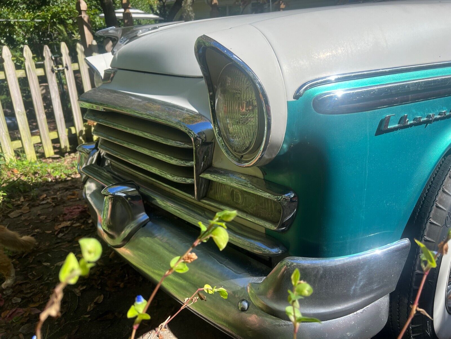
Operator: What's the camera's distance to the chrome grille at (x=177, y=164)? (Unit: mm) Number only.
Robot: 1274
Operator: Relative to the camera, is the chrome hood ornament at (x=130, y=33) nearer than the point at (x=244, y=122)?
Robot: no
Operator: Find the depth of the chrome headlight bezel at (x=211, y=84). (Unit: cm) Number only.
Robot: 114.8
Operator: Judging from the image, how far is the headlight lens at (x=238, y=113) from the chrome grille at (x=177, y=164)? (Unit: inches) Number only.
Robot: 8.7
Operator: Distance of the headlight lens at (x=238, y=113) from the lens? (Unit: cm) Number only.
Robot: 112.2
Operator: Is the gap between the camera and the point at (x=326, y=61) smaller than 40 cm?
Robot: no
